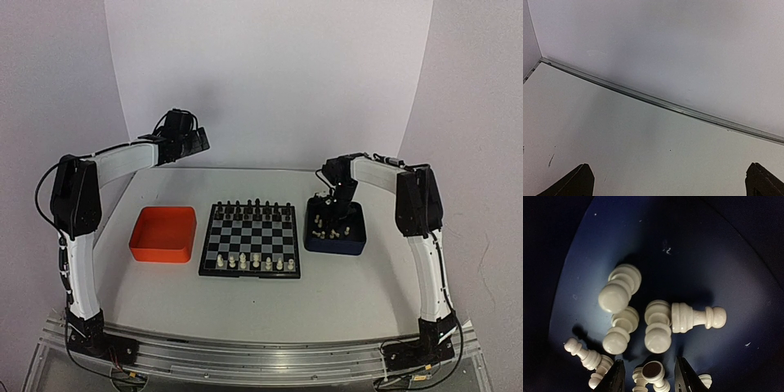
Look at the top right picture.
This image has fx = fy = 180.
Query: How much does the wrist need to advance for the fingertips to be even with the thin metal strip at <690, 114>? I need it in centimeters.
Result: Approximately 27.4 cm
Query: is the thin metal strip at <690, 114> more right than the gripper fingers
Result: Yep
